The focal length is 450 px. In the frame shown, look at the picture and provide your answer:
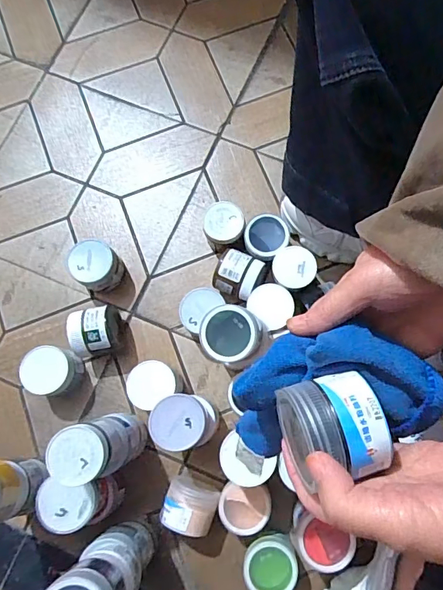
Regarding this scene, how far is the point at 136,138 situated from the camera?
0.688 meters

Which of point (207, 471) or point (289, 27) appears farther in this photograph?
point (289, 27)

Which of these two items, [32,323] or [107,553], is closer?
[107,553]

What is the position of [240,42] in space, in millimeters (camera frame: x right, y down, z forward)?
(34, -402, 707)

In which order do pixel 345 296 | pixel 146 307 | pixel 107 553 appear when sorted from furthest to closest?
pixel 146 307 → pixel 107 553 → pixel 345 296

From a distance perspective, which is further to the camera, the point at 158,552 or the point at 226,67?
the point at 226,67

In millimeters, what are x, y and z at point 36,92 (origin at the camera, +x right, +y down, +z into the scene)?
(-281, -314, 718)

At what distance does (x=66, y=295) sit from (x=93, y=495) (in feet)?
0.881

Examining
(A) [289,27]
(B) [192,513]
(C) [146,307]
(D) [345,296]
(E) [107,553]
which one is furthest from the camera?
(A) [289,27]

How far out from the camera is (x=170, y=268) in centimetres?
63.2

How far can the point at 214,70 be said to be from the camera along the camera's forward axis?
2.310 ft

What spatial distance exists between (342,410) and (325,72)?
0.703 ft

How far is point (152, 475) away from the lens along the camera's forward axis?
1.870 feet

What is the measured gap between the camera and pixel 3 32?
2.433ft

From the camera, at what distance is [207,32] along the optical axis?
28.10 inches

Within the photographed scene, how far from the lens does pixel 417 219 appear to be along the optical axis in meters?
0.228

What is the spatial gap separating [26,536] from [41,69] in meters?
0.670

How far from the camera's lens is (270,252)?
578 millimetres

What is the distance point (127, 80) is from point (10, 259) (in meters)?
0.329

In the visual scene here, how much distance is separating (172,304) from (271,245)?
0.160m

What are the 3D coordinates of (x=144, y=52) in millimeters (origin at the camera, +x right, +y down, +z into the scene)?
(-118, -383, 717)

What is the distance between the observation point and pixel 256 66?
0.691 m

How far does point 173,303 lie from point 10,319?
0.731 feet
